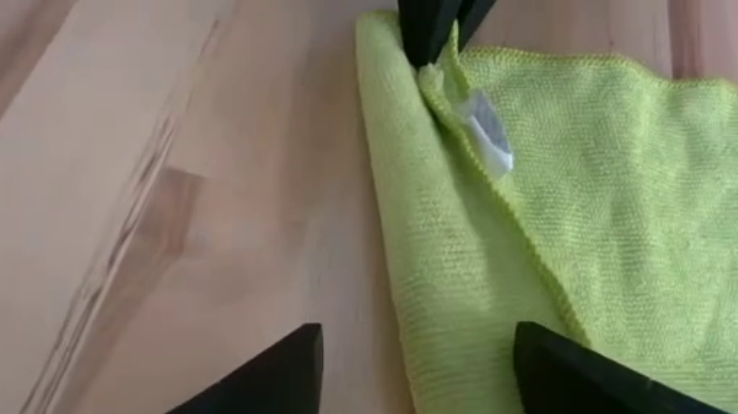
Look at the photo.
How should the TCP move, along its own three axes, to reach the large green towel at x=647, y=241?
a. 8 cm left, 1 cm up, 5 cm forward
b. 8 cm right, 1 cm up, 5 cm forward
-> b
